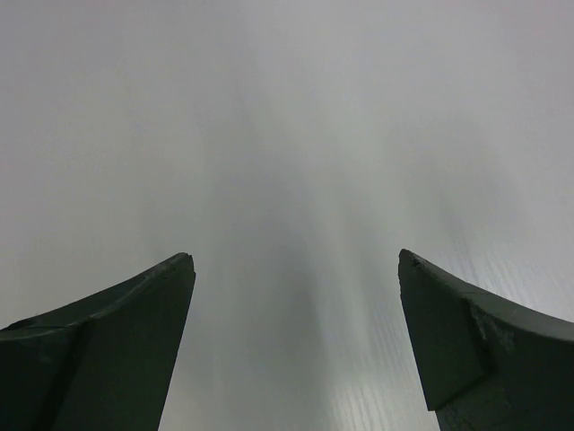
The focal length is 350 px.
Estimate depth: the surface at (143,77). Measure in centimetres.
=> 27.5 centimetres
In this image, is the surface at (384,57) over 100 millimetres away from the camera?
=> yes
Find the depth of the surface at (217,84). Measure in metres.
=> 0.267 metres
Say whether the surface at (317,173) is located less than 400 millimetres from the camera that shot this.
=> yes
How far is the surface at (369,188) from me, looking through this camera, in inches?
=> 9.2 inches
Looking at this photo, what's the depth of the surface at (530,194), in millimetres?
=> 225 millimetres
